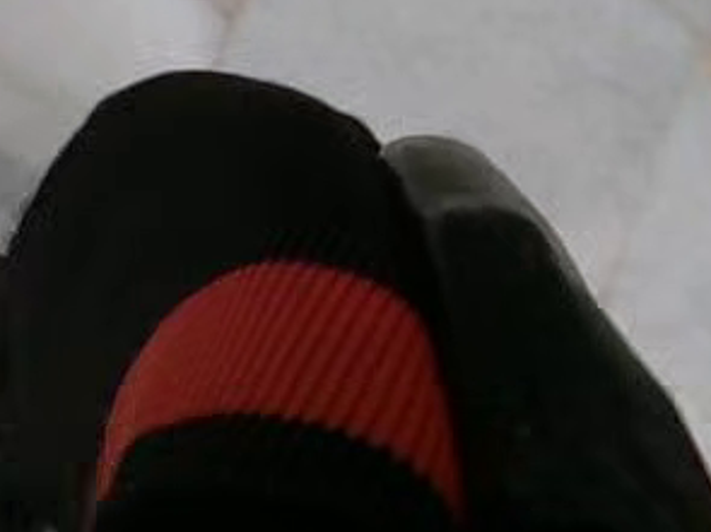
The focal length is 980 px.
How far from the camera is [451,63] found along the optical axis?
738 millimetres

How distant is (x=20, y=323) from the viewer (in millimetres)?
108

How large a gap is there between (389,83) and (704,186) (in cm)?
26.6

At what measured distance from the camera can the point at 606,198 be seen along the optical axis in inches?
30.52

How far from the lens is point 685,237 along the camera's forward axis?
31.32 inches

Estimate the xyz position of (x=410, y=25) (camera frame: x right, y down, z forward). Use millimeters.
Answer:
(41, -179, 729)

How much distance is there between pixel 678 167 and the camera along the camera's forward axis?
795mm

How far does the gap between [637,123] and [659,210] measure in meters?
0.068

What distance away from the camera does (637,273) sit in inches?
30.80

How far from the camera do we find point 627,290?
78.0 cm

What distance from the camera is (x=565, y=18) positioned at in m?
0.768

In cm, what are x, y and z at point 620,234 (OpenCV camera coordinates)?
(19.9, -2.5, 77.8)
